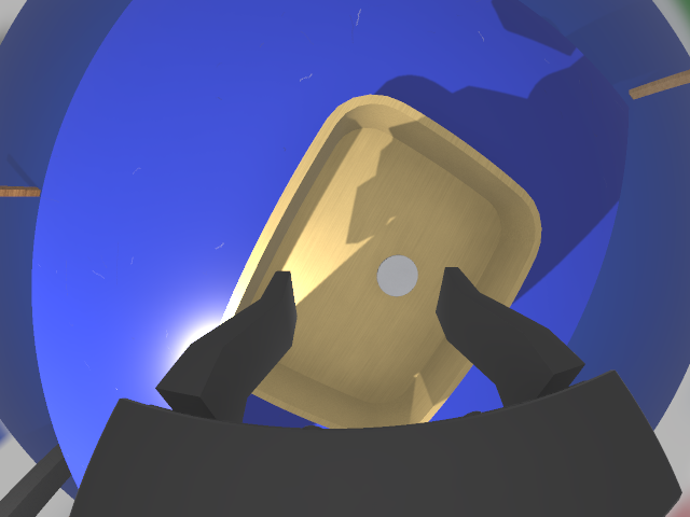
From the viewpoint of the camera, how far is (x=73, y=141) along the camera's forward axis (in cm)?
13.4

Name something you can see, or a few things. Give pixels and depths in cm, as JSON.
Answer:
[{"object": "tray", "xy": [345, 242], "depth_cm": 15.0}, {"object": "coin", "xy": [397, 275], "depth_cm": 15.2}]

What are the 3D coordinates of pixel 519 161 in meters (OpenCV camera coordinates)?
(0.117, -0.066, 0.149)

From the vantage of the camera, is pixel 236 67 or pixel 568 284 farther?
pixel 568 284

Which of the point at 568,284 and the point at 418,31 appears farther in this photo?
the point at 568,284

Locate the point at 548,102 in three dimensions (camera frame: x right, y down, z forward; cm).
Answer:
(15.5, -11.9, 14.3)

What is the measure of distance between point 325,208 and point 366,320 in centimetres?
6.9

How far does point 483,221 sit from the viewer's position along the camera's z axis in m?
0.151

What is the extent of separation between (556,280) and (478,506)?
0.637 feet

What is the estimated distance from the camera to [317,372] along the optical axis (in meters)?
0.161

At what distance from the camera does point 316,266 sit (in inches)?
5.97

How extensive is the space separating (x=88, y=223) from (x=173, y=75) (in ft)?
0.424

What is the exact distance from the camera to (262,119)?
142mm

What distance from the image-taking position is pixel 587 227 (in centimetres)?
15.7

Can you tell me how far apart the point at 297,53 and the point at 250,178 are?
87 millimetres

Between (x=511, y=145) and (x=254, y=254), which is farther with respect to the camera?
(x=511, y=145)

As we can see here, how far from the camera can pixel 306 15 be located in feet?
0.429

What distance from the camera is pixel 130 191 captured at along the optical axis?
0.144 m
